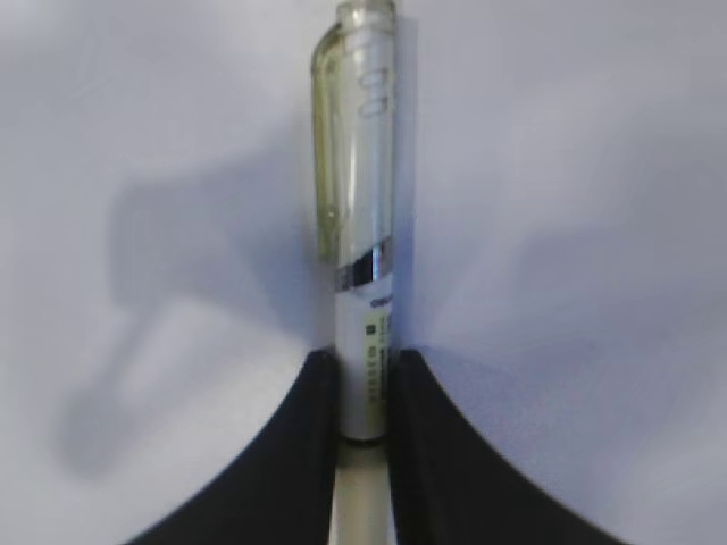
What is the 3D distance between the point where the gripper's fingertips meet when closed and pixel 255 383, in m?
0.023

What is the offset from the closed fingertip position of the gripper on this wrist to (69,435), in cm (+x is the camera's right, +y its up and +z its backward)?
(-6.6, -1.6, -0.6)

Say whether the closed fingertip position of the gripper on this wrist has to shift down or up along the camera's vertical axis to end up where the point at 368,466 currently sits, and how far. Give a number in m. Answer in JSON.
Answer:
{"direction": "down", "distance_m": 0.018}

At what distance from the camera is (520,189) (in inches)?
4.31

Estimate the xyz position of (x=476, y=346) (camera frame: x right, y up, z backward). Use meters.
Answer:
(0.023, -0.020, -0.117)

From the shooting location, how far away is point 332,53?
10.1 cm

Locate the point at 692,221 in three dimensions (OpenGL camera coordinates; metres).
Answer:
(0.063, 0.006, -0.109)

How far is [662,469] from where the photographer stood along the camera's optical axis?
120mm

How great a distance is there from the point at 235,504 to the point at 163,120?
75 millimetres

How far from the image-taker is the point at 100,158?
4.47 inches

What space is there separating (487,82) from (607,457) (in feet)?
0.270

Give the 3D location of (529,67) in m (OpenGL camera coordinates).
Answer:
(0.031, 0.034, -0.105)

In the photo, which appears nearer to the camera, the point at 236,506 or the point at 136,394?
the point at 236,506

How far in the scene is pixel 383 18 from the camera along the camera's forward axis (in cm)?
10.1

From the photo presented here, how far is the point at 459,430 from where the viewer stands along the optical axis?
0.085 m

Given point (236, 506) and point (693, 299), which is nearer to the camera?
point (236, 506)

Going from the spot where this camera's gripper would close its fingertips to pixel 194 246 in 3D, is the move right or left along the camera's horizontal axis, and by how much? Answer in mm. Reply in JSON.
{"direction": "left", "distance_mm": 34}

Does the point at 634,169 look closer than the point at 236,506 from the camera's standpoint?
No

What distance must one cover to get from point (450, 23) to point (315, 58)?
2.6 cm

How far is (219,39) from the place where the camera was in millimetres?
107

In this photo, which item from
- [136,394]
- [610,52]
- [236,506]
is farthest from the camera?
[136,394]

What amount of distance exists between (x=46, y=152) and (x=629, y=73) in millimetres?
115

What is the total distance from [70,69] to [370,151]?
0.062 meters

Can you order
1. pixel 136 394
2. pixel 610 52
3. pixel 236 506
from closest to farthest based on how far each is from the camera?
pixel 236 506
pixel 610 52
pixel 136 394

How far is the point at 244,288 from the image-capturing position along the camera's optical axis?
0.117m

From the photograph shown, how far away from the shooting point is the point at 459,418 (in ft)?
0.291

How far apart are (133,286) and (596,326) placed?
0.097 metres
